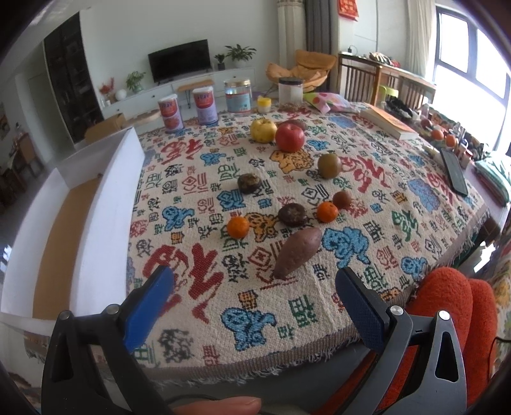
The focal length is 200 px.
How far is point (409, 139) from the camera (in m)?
0.482
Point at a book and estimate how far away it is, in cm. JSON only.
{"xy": [391, 122], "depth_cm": 48.4}
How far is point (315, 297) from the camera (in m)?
0.215
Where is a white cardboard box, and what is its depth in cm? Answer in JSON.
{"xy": [105, 223], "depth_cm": 22.7}
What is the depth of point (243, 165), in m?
0.404
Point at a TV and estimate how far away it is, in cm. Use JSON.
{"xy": [179, 60], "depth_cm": 201.6}
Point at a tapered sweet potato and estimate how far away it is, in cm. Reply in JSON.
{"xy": [298, 252], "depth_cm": 22.5}
